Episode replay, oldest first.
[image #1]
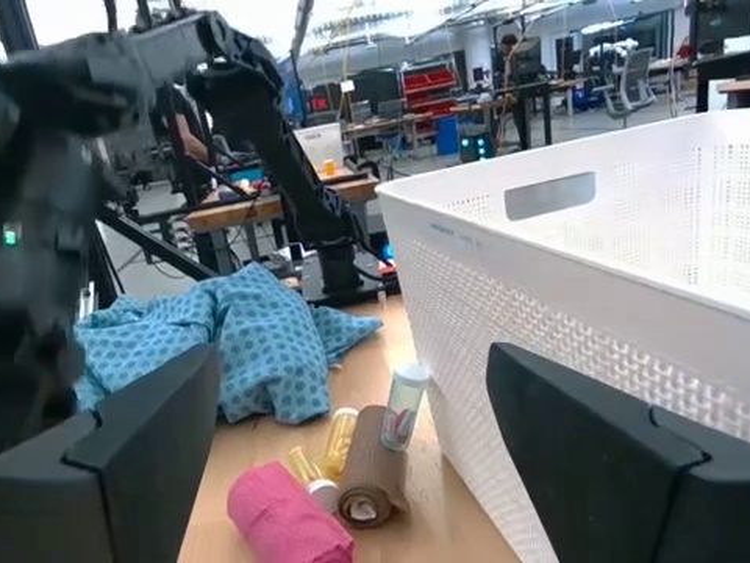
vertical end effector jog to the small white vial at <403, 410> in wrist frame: 15.0 centimeters down
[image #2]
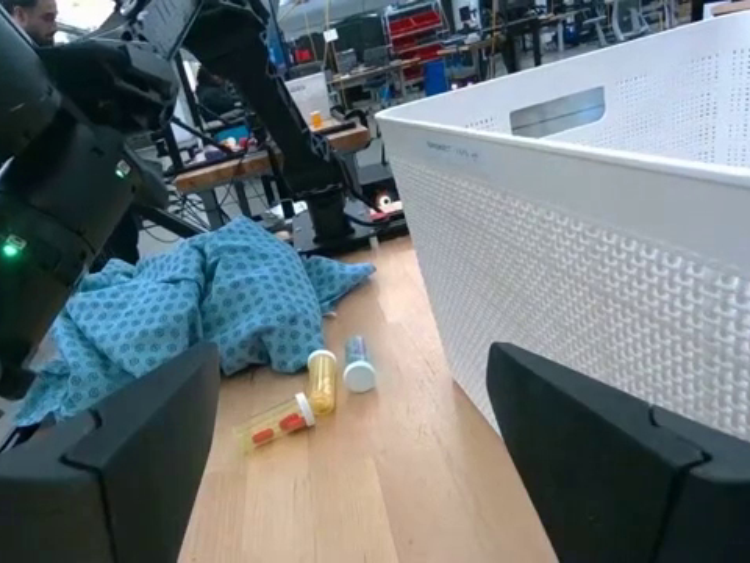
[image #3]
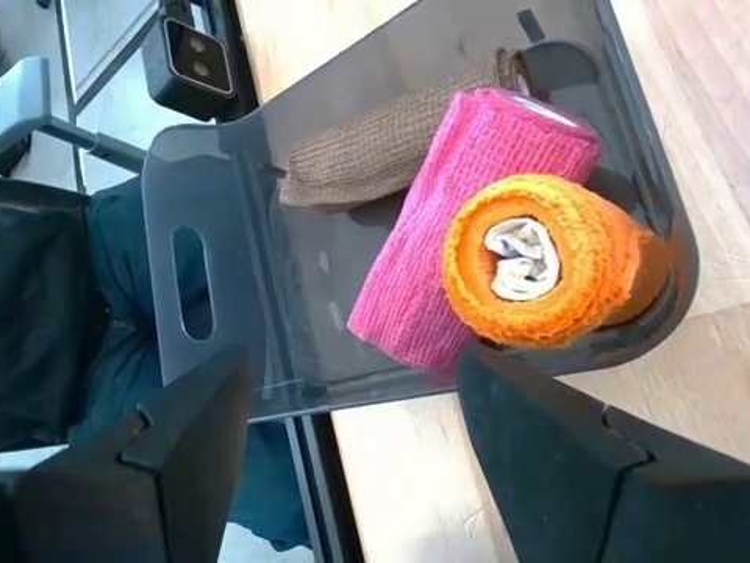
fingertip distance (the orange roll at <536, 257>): 4.3 centimeters
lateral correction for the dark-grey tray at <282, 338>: Left
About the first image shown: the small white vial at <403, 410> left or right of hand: Right
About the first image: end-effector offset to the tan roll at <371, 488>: 2.8 centimeters right, then 19.2 centimeters down, then 16.9 centimeters forward
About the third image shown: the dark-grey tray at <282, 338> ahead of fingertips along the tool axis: 15.4 centimeters
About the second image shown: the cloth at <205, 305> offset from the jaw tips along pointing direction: 37.0 centimeters
